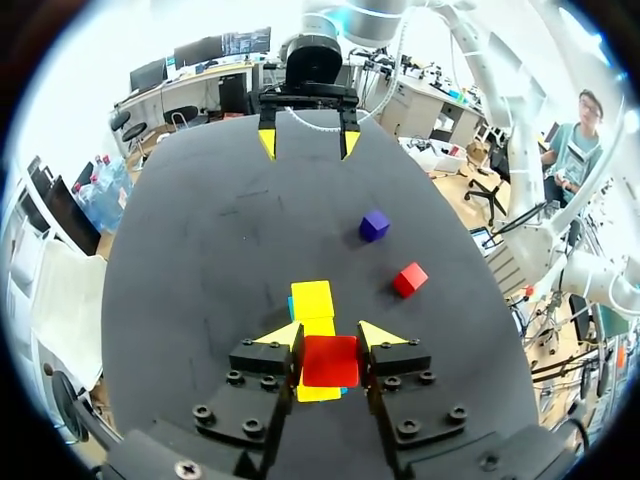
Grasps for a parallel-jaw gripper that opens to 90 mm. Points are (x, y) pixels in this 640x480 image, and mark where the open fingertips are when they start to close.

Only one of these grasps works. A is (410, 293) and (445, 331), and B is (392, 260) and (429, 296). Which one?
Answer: B

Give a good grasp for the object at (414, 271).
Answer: [[390, 270], [416, 300]]

